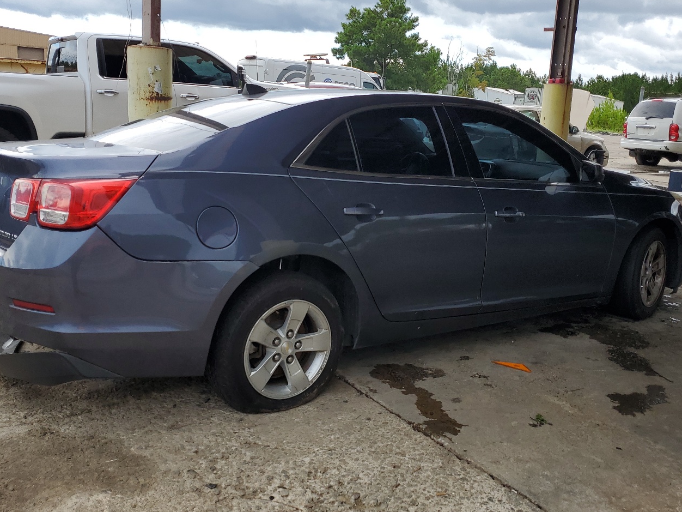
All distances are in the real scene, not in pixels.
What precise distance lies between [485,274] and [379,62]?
6509 centimetres

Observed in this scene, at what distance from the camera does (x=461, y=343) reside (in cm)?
449

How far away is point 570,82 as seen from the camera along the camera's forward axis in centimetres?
1141

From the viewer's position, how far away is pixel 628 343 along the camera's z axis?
467 cm

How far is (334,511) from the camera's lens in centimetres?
263

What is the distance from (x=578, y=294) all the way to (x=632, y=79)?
55329 mm

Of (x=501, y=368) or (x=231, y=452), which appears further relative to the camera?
(x=501, y=368)

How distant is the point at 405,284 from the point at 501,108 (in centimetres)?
133

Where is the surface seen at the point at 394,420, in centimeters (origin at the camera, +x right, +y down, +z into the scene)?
(25, 76, 337)

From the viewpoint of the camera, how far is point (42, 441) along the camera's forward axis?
3.02 meters

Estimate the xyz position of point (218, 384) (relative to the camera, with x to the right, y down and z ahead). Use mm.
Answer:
(-544, 566, 3187)

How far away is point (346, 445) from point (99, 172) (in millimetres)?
1537

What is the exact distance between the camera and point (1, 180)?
317 centimetres

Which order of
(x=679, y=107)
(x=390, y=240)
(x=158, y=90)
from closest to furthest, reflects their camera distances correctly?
(x=390, y=240)
(x=158, y=90)
(x=679, y=107)

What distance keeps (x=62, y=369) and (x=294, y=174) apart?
1.29 m

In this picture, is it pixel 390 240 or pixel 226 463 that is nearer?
pixel 226 463

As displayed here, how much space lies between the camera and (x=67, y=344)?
9.39ft

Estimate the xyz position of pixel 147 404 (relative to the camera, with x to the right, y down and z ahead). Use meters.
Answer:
(-0.92, 0.70, 3.42)

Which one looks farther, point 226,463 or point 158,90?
point 158,90

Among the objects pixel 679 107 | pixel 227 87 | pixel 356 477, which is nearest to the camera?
pixel 356 477

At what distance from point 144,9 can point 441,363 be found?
18.1 ft

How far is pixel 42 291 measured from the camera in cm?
285

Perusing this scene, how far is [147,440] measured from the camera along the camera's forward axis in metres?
3.07
